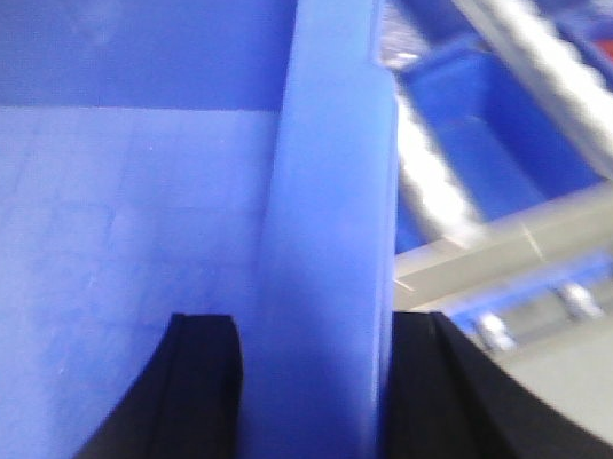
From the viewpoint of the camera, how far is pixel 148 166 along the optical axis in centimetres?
30.2

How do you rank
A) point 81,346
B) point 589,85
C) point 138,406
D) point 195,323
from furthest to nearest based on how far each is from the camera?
point 589,85 → point 81,346 → point 195,323 → point 138,406

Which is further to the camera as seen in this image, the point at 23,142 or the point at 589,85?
the point at 589,85

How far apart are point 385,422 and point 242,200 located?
0.679 ft

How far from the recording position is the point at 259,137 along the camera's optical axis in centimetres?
30.2

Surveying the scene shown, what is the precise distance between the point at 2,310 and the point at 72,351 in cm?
4.6

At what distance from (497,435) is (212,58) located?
0.235 m

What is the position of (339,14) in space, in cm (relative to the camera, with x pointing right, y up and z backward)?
(0.7, 4.8, -12.4)

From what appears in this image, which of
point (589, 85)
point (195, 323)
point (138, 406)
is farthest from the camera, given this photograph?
point (589, 85)

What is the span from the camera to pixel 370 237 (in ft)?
0.369

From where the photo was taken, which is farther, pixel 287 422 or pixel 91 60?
pixel 91 60

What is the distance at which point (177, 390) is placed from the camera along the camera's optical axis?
0.090m

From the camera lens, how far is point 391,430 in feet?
0.303

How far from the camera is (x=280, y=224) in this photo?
0.117 meters

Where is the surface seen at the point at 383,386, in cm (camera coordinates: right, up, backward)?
(1.3, -2.7, -9.8)

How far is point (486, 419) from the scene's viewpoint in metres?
0.079

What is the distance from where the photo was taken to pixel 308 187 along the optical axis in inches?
4.06

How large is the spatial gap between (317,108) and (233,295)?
182 mm

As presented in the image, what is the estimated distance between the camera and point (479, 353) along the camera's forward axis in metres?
0.097

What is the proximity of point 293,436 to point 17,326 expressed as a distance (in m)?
0.225

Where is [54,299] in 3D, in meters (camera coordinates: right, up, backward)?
(-0.122, -0.034, -0.277)

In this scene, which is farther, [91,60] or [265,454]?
[91,60]

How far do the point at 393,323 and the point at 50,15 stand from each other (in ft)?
0.775
